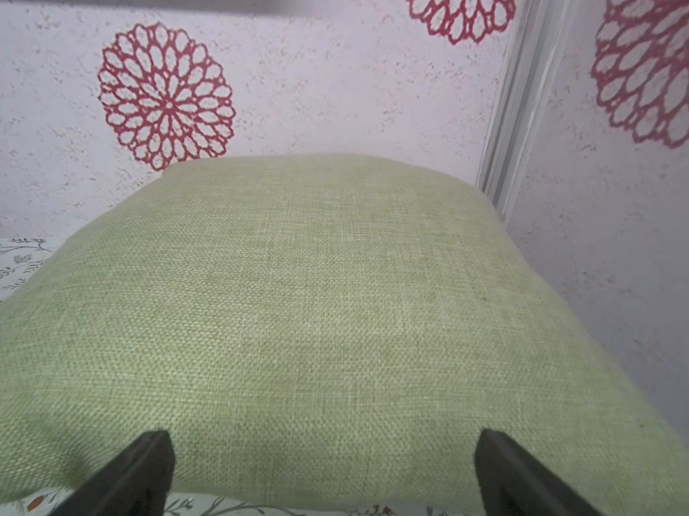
[request] Compute the lateral displacement of the green cushion near [289, 308] from the center of the fingertips. (in cm) A rough figure will do.
[reply] Left by 2 cm
[request] how far is the green cushion near [289, 308] in front of gripper along the direction its pointing
A) 15 cm
B) 8 cm
C) 32 cm
[reply] B
